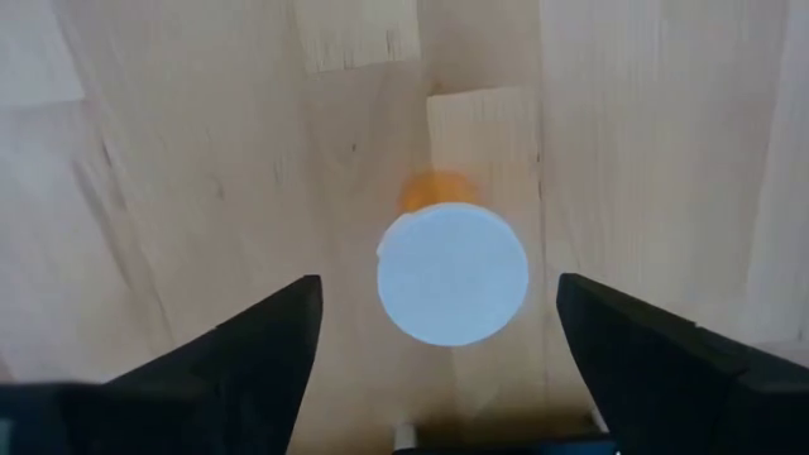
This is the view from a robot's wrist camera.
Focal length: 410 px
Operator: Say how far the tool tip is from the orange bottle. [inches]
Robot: 0.4 inches
